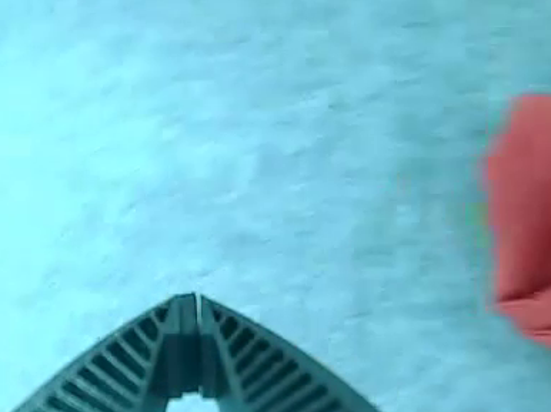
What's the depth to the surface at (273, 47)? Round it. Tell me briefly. 33 cm.
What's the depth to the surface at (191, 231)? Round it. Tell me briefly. 33 cm.
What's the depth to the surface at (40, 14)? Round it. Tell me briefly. 37 cm.
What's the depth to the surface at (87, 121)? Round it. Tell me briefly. 35 cm.
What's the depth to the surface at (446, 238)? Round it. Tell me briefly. 30 cm.
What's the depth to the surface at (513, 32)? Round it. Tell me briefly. 31 cm.
